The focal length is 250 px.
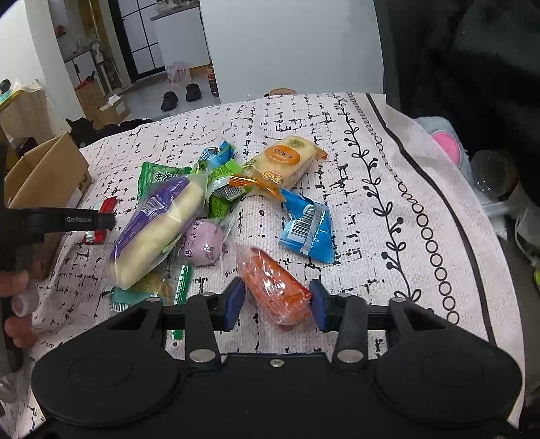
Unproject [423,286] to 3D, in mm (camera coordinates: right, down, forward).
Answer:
(105, 46, 156)

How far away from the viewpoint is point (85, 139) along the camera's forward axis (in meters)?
1.151

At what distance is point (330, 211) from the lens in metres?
0.222

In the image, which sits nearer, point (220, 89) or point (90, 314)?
point (90, 314)

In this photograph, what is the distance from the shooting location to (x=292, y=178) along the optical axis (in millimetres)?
215

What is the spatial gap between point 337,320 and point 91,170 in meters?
0.467

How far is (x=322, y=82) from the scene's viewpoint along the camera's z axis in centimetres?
120.7

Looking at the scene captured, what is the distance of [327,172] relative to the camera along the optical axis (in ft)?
0.842

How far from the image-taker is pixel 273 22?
0.944m

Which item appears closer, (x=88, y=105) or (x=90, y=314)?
(x=90, y=314)

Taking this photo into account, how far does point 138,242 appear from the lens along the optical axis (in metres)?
0.174

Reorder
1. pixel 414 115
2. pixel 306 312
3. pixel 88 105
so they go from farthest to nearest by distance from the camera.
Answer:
1. pixel 88 105
2. pixel 414 115
3. pixel 306 312

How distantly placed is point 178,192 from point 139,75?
3375 millimetres

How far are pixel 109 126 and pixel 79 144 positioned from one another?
0.256 m

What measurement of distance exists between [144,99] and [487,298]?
259.2cm

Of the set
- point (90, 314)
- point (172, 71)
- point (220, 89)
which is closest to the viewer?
point (90, 314)

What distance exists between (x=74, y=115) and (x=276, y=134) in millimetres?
1884

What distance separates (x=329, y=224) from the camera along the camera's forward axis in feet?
0.625

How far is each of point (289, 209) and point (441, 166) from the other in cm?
15.1

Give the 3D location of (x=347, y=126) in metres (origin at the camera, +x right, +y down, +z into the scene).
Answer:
(0.084, -0.117, 0.283)

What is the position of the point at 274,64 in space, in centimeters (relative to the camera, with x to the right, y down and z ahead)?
(-1.8, -82.4, 112.7)

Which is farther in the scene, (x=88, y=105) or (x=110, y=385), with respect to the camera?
(x=88, y=105)

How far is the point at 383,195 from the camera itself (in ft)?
0.683
